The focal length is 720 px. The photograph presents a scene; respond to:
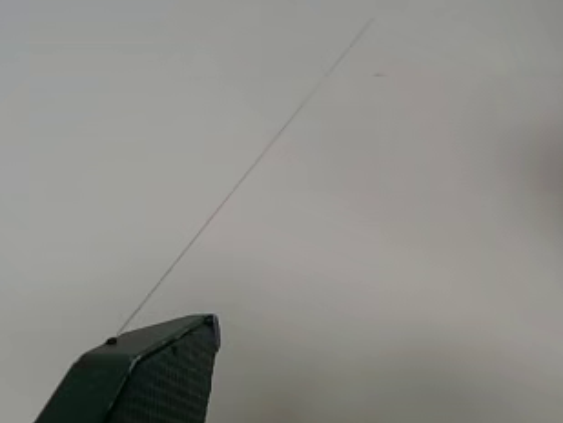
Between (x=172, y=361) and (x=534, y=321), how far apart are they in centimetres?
16.0

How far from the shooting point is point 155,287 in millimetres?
260

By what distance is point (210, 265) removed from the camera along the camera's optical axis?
262 mm

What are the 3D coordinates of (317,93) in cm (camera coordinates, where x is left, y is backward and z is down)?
(-1.7, -32.1, -5.1)

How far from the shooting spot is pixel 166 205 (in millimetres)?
289

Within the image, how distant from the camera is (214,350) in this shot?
10.4 cm

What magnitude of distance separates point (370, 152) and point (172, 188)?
0.080 m

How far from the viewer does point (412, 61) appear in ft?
1.062

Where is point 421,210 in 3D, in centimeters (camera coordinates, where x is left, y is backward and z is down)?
(-5.1, -25.9, 0.0)

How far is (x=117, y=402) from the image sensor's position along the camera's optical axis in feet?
0.231

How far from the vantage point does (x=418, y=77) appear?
314 millimetres

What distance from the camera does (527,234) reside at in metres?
0.241

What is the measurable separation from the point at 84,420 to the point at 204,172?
0.765 ft

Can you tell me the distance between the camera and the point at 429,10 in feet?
1.147

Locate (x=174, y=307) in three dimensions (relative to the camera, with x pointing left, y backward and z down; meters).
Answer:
(0.036, -0.249, 0.033)
